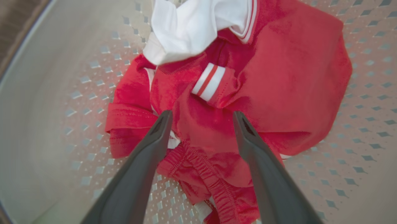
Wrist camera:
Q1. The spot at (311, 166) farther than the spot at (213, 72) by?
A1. Approximately 2 cm

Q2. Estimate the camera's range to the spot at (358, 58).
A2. Approximately 15 cm

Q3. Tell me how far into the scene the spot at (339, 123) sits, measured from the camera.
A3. Approximately 15 cm

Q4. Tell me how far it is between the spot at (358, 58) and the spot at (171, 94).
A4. Approximately 19 cm

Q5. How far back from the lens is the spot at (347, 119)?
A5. Approximately 15 cm

